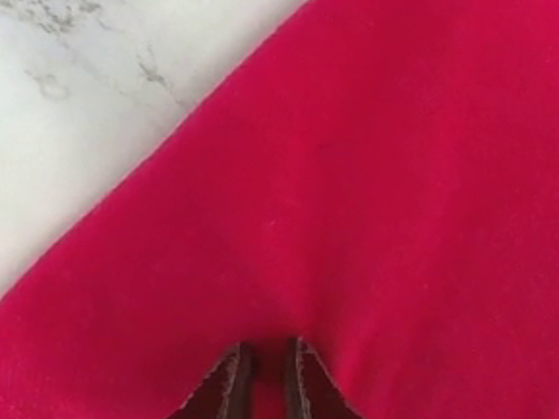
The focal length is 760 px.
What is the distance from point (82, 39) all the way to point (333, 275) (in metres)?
0.064

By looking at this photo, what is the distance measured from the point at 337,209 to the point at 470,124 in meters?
0.028

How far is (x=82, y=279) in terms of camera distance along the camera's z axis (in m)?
0.152

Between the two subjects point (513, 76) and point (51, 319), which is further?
point (51, 319)

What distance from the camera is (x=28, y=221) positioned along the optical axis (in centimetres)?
15.3

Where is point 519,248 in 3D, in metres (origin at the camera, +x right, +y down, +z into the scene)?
(0.045, 0.007, 0.142)

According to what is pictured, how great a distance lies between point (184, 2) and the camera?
13.7 cm

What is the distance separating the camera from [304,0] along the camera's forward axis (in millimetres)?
134

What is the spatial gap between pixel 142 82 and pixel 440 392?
0.084 metres

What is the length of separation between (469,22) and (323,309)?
0.059 meters

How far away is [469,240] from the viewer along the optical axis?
0.142 metres

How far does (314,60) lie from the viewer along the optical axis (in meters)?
0.134

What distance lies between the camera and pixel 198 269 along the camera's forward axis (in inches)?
5.78

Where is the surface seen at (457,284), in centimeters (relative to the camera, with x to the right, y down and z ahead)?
(3.4, 1.5, 14.5)

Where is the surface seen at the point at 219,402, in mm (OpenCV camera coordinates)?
(-9, 28, 108)

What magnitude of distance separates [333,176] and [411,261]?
0.022 m

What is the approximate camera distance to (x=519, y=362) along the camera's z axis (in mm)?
147

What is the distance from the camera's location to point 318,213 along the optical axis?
0.142 m
